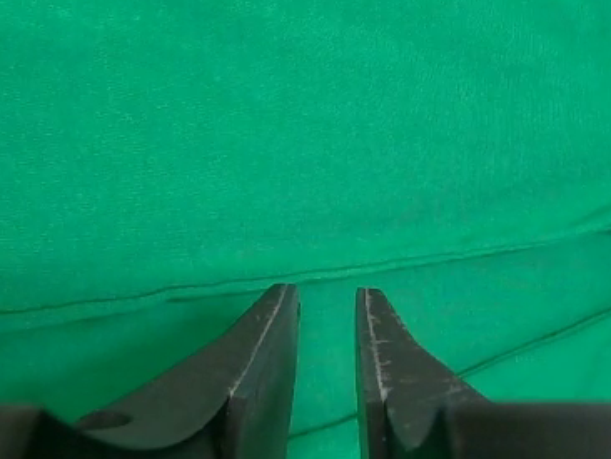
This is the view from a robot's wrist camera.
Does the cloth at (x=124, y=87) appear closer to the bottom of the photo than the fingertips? No.
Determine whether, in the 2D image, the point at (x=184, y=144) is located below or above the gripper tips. The point at (x=184, y=144) appears above the gripper tips in the 2D image.
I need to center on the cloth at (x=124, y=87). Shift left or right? Going by the photo, left.
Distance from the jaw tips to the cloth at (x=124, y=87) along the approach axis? The cloth at (x=124, y=87): 41 millimetres.
